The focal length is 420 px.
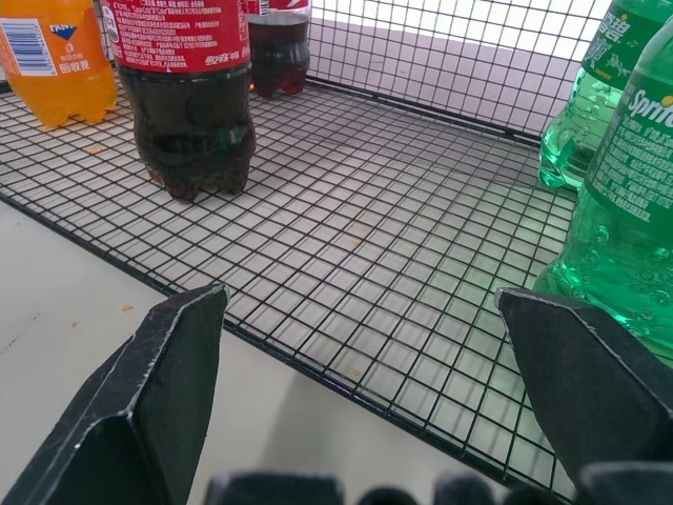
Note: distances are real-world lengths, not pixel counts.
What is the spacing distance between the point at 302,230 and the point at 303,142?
107 mm

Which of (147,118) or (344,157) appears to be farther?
(344,157)

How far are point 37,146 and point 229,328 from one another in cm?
20.7

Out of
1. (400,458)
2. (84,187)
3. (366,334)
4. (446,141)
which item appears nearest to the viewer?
(400,458)

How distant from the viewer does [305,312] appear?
17.3 centimetres

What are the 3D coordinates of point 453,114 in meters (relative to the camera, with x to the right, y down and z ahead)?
(0.105, -0.118, 0.354)

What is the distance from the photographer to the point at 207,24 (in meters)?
0.186

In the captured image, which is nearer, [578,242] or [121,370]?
[121,370]

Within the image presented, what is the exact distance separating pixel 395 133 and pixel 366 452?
25.7 cm

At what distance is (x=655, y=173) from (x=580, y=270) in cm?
3.9

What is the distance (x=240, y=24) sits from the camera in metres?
0.201

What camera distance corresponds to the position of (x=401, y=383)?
149 millimetres

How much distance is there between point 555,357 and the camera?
80 millimetres

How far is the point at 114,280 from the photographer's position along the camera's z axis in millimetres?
178

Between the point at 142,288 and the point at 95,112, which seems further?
the point at 95,112

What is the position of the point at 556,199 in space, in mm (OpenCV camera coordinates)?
(146, -34, 266)

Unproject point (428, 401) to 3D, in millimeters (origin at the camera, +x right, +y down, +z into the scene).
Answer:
(34, 52, 145)

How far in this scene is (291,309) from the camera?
0.174 m

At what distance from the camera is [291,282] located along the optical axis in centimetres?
18.7

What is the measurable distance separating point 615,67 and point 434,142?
12.6cm

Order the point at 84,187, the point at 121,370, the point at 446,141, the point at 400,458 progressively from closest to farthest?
the point at 121,370 → the point at 400,458 → the point at 84,187 → the point at 446,141

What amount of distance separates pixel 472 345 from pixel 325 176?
0.474ft

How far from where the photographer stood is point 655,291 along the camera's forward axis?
128 millimetres
